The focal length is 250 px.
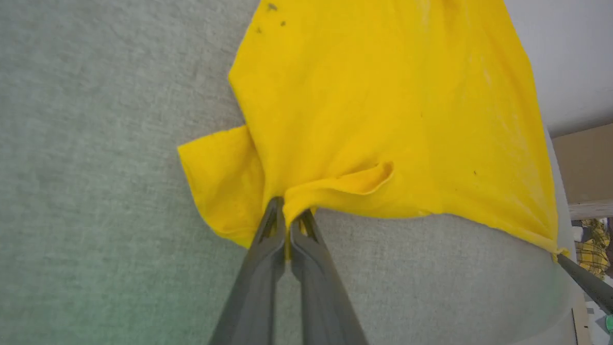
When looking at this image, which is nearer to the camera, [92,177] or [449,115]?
[92,177]

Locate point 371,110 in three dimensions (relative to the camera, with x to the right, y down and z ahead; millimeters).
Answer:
(36, -35, 142)

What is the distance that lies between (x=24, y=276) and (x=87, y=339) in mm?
27

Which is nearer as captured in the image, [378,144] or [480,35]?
[378,144]

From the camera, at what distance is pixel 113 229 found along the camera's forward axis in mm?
79

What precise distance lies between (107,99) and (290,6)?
8.6 centimetres

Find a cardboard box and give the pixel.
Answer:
(595, 163)

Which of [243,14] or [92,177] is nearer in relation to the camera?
[92,177]

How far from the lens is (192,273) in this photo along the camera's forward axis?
0.093 meters

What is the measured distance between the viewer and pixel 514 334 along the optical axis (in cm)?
27.3

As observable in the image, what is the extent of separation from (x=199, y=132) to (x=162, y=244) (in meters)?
0.042

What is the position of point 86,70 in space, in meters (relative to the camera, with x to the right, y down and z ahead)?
(-0.070, -0.032, 0.076)

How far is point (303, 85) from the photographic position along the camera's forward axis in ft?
0.381

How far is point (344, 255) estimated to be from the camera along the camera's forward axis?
0.434 feet

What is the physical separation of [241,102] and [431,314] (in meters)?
0.185

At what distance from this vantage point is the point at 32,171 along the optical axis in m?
0.068

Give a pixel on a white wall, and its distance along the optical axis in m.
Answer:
(577, 45), 0.609 m

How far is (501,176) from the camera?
0.762 ft

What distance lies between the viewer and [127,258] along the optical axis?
0.081m
